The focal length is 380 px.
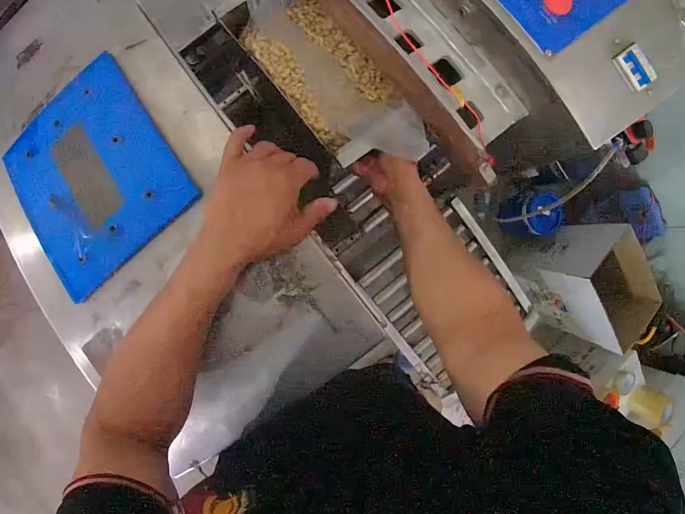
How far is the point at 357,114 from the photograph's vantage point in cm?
63.8

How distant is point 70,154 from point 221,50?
37.21 inches

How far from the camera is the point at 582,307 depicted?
3.503 ft

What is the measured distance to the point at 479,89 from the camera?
1.808 ft

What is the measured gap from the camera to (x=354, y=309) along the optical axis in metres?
0.422

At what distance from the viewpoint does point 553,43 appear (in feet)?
1.309

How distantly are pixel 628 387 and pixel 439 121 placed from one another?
4.363 ft

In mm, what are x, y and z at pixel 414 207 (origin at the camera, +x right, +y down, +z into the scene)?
(100, -68, 515)

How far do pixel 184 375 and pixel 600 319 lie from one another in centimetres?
119.4

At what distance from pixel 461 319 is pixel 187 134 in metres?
0.369

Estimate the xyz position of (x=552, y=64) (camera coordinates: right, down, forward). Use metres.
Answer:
(0.297, -0.262, 0.419)

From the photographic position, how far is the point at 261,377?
0.418 m

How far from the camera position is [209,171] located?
399mm

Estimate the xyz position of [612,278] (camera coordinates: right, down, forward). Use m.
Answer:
(0.853, 0.084, 0.972)

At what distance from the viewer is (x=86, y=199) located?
1.219 ft

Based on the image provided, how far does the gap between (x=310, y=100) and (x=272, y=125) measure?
0.516m

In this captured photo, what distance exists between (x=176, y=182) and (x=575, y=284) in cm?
115.2

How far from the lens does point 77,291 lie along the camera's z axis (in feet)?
1.244
